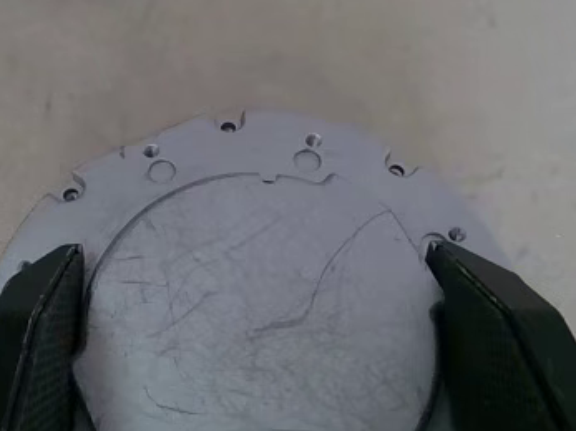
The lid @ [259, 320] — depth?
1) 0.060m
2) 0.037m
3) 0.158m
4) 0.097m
4) 0.097m

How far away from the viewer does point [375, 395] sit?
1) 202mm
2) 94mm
2) 94mm

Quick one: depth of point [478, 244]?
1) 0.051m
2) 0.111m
2) 0.111m

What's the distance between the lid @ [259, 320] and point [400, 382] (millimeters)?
21mm

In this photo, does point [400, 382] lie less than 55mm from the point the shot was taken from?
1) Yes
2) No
2) No

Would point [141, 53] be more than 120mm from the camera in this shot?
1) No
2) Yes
2) Yes

